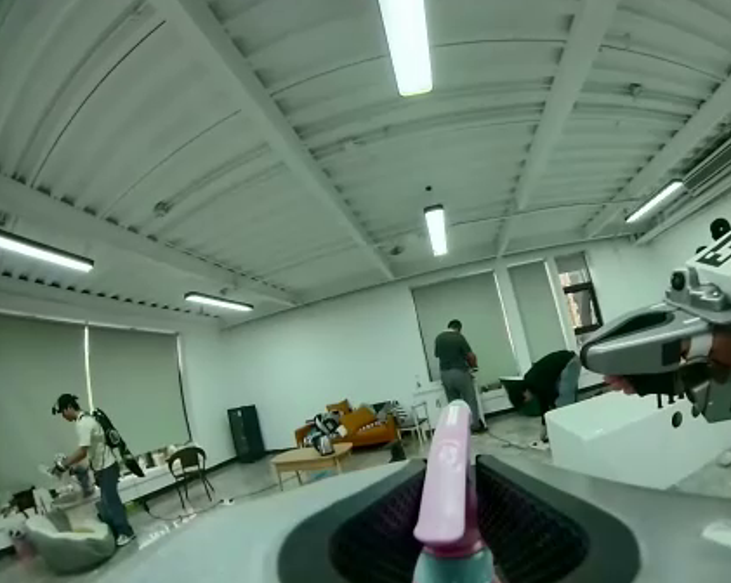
Prompt: How far does the surface at (283, 141) lie from the point of view of this shot? In m, please. A rough figure will do. Return JSON.
Response: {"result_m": 1.6}

Prompt: The surface at (657, 238) vs the surface at (561, 163): is the first one farther from the camera? Return JSON.
Response: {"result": true}

Prompt: What's the depth of the surface at (344, 307) in this frame? In m, please. A rough figure will do. Return JSON.
Response: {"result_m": 4.9}

Prompt: dist the surface at (448, 235) to the surface at (429, 273)? In m, please. A rough figure will do. Return JSON.
Response: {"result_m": 1.1}

Prompt: How far is the surface at (344, 307) away from the surface at (657, 238)? In m, please. A rough figure will do. Return JSON.
Response: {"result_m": 6.3}

Prompt: Give an estimate of the distance between the surface at (561, 163) and the surface at (283, 141). In m, please. A rough figure will do. Return JSON.
Response: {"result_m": 2.6}

Prompt: From the camera, how far is the surface at (667, 439)? In m, please. A rough figure will do. Return JSON.
Response: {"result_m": 0.7}

Prompt: Which is nearer to the camera, would you say: the surface at (448, 235) or the surface at (429, 273)? Return JSON.
Response: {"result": "surface at (448, 235)"}

